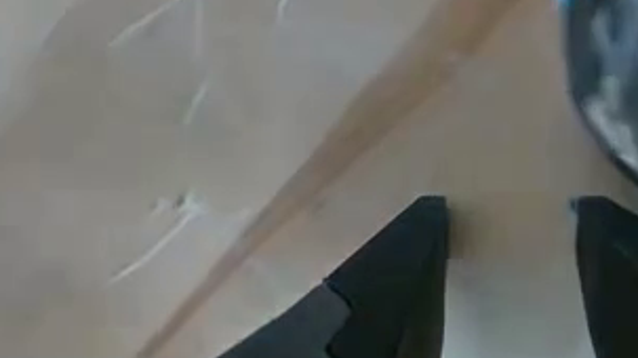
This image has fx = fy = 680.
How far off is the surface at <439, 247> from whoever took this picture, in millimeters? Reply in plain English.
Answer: Relative to the camera, the surface at <439, 247> sits at a depth of 88mm.
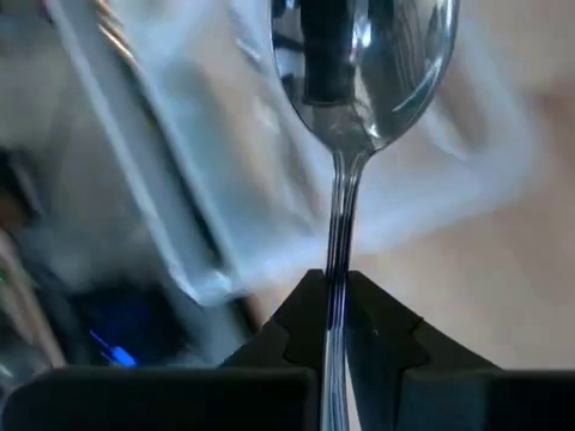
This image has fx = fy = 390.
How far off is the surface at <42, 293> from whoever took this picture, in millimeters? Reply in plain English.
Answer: Relative to the camera, the surface at <42, 293> sits at a depth of 2203mm.
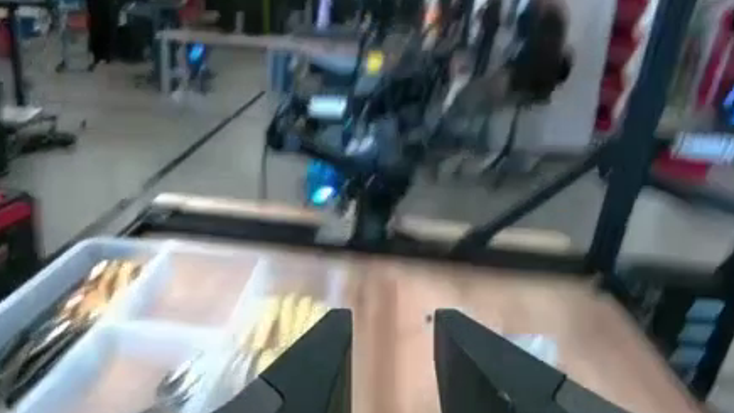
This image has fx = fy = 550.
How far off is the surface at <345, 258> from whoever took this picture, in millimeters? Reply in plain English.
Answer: Relative to the camera, the surface at <345, 258> sits at a depth of 841mm.
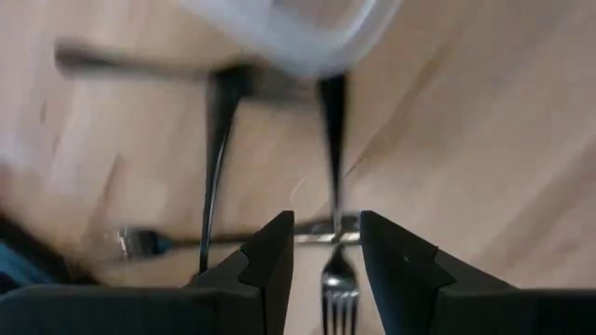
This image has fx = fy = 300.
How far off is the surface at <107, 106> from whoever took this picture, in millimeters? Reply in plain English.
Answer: Relative to the camera, the surface at <107, 106> sits at a depth of 190mm.
